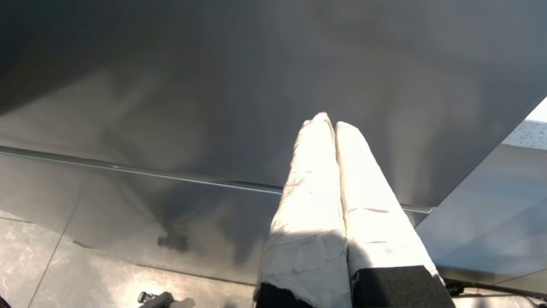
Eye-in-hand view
How much farther point [436, 143] is than point [462, 90] from the camera: 4.7 centimetres.
The 3D distance between point [75, 46] and point [34, 233] comes to 102.2 centimetres.
Point [113, 54] has a depth from the camera of 23.2 centimetres.
The picture puts point [241, 30] at a depth of 19.4 centimetres.
Point [75, 46] lies at roughly 23.1 centimetres from the camera.
The camera is separated from point [34, 233] by 105.3 centimetres.
The estimated depth of point [438, 96] from the camera is 20.8 centimetres.
